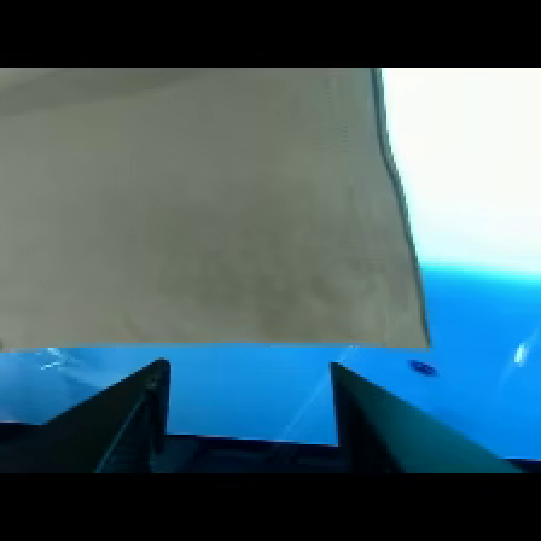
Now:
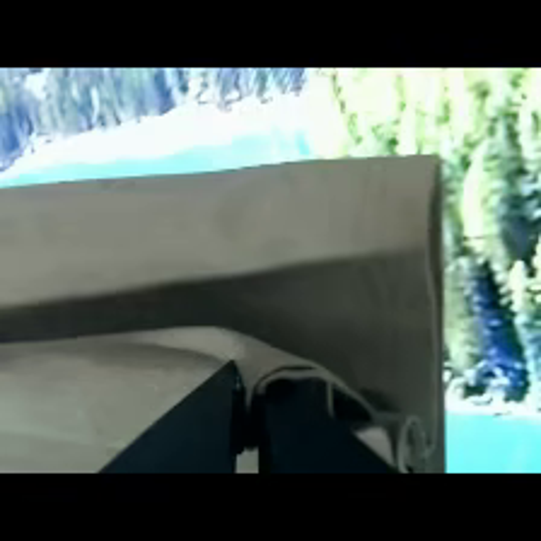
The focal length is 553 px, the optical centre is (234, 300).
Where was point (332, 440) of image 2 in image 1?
on the gripper
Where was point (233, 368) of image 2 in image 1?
on the gripper
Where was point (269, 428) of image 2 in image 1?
on the gripper
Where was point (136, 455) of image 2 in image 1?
on the gripper
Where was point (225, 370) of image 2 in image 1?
on the gripper
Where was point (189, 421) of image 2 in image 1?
on the gripper
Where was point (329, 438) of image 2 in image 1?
on the gripper
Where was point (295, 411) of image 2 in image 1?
on the gripper
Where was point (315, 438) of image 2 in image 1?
on the gripper
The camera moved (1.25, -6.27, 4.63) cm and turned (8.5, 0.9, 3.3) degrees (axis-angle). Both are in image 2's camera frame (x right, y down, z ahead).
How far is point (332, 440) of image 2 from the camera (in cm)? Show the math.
Same point in image 1: it moves with the camera, so can't triangulate
Depth by eye: about 11.1 cm
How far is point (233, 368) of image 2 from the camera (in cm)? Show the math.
Same point in image 1: it moves with the camera, so can't triangulate
Depth by eye: about 15.7 cm
